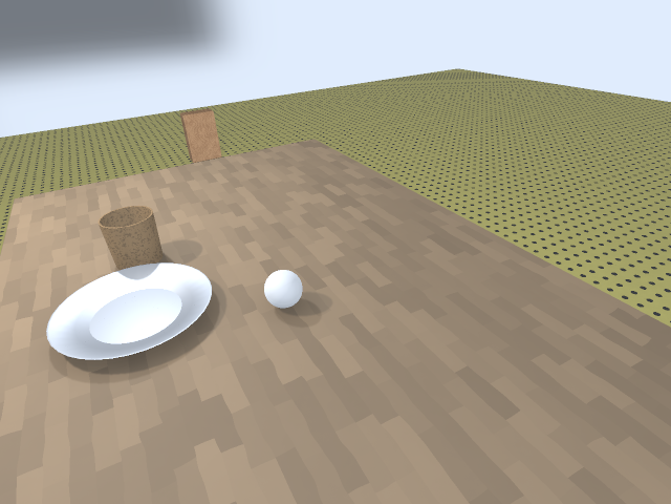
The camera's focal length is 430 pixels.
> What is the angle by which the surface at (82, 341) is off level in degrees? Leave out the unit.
21
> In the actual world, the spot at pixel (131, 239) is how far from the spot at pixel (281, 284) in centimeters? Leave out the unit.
29.5
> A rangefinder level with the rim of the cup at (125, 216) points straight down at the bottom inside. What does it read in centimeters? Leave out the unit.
7.9
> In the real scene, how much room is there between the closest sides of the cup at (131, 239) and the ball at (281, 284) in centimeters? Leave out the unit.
24.9
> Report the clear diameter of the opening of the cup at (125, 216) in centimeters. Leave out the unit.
8.3
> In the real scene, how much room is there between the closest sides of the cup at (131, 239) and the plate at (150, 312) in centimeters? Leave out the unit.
2.1
